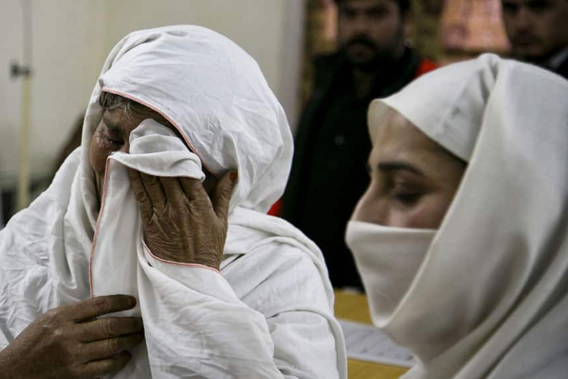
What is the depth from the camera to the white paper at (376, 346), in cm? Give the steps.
Edges: (339, 320), (413, 363)
True size across the line of sight ≈ 23.8 cm
Size in pixels = √((413 - 339)² + (363 - 320)²) = 86 px
Focal length ≈ 730 px
Depth = focal length · true size / size in pixels = 730 · 23.8 / 86 = 202.0 cm
